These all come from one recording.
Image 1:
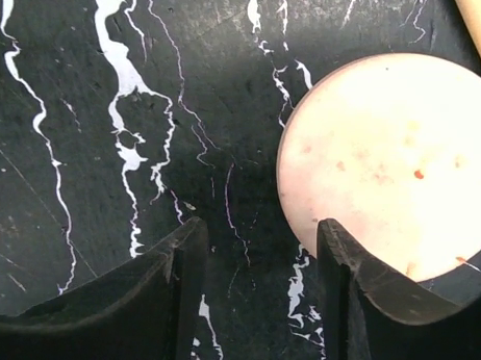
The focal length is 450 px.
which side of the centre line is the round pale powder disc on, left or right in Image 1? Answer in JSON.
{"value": "right"}
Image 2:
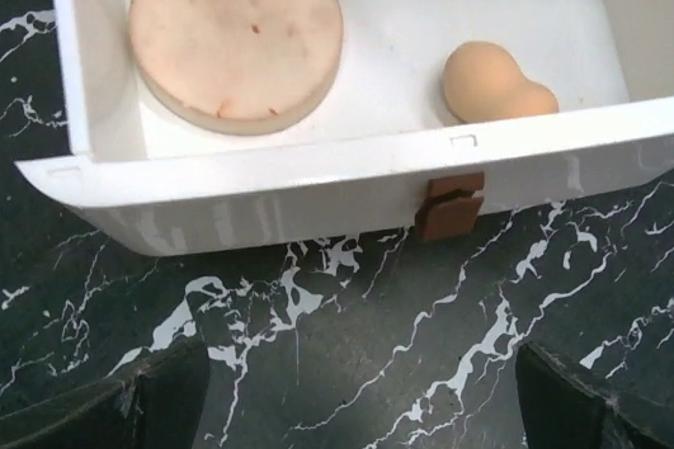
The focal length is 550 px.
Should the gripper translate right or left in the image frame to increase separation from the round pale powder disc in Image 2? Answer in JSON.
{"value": "right"}
